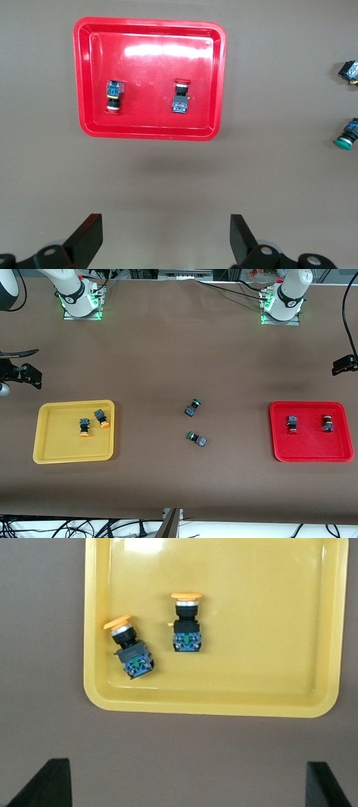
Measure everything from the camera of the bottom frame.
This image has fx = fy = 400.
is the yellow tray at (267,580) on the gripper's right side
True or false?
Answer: true
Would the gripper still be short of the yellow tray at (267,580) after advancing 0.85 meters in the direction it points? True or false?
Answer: false
